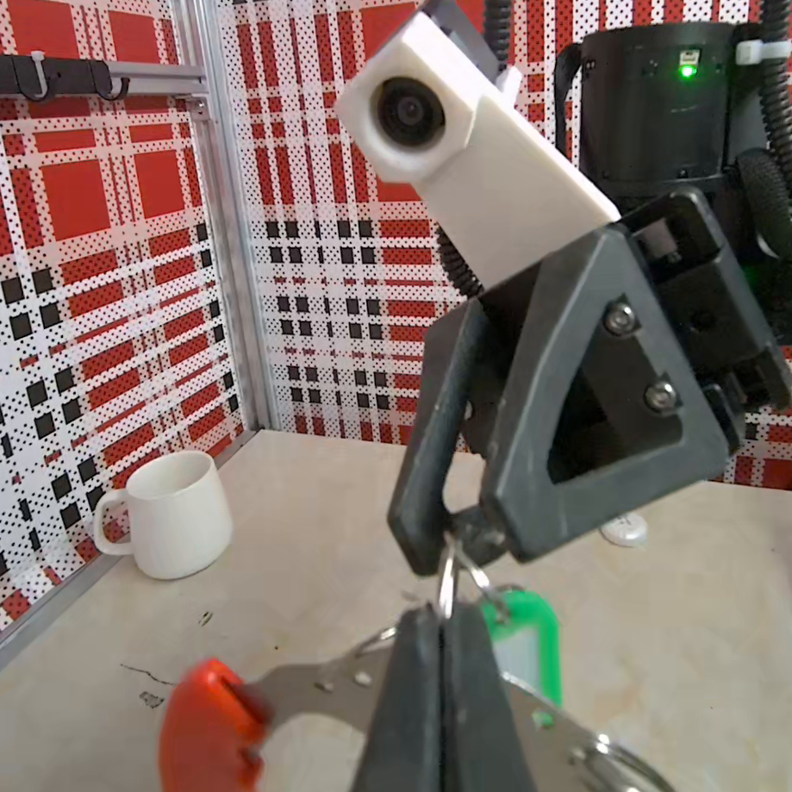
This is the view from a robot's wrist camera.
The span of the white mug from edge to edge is 14.2 centimeters.
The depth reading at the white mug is 55.5 centimeters.
